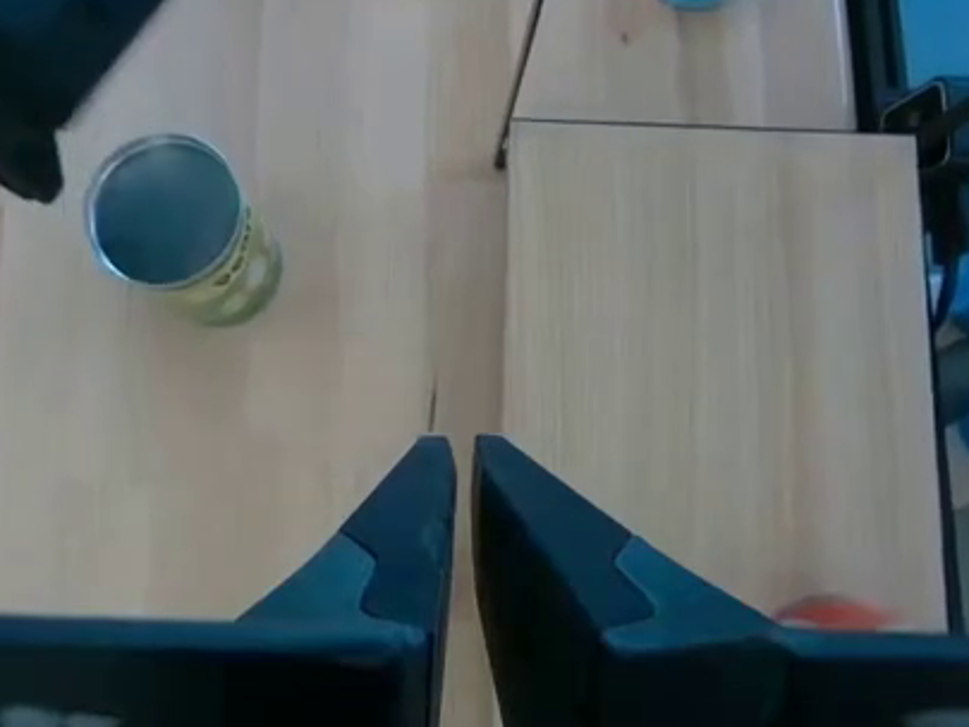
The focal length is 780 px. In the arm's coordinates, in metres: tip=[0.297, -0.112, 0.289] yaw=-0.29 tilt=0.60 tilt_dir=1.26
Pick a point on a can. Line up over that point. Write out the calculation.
Can: pixel (183, 240)
Spot straight below the gripper: (399, 515)
Offset right in the picture ≈ -0.093 m
Offset up in the picture ≈ 0.112 m
Picture right, in the arm's axes = (cos(yaw), sin(yaw)) = (cos(-0.29), sin(-0.29)) = (0.958, -0.286)
Picture up, in the arm's axes = (-sin(yaw), cos(yaw)) = (0.286, 0.958)
Move = offset right × picture right + offset up × picture up = -0.093 × (0.958, -0.286) + 0.112 × (0.286, 0.958) = (-0.057, 0.134) m
Goal = tip + move = (0.297, -0.112) + (-0.057, 0.134) = (0.240, 0.022) m
Length of the move = √((-0.057)² + 0.134²) = 0.146 m
Already lined up (within 0.02 m)? 0.146 ≥ 0.02, so no
